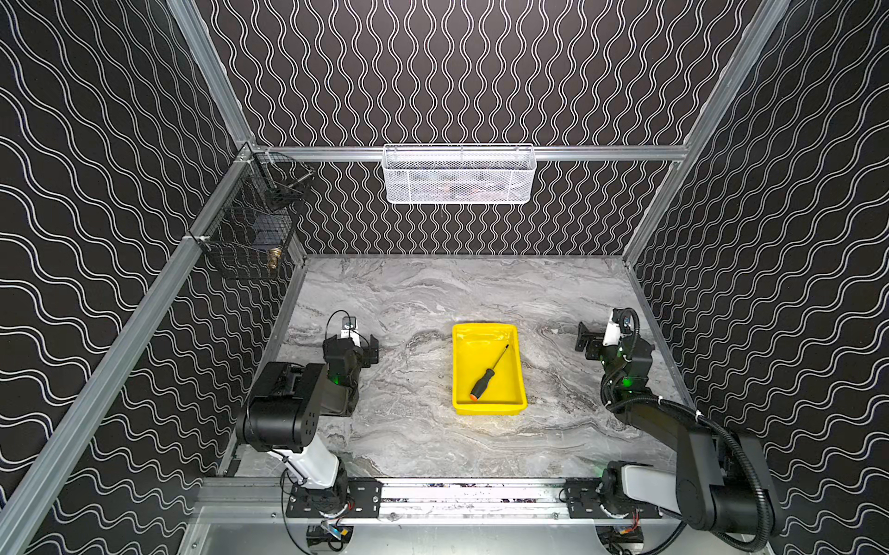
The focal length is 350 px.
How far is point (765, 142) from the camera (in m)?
0.725
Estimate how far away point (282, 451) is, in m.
0.507
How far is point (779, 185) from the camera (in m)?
0.688
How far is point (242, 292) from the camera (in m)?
0.922
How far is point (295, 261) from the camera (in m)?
1.246
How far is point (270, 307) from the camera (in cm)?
108.3
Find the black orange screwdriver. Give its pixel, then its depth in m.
(479, 387), 0.901 m
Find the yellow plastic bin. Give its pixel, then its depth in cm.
(487, 375), 93.3 cm
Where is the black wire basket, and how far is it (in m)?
(249, 235), 0.953 m
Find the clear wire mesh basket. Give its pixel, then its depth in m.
(435, 169), 0.608 m
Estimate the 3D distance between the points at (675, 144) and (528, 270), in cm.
53.8
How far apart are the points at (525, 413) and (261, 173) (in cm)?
96.9
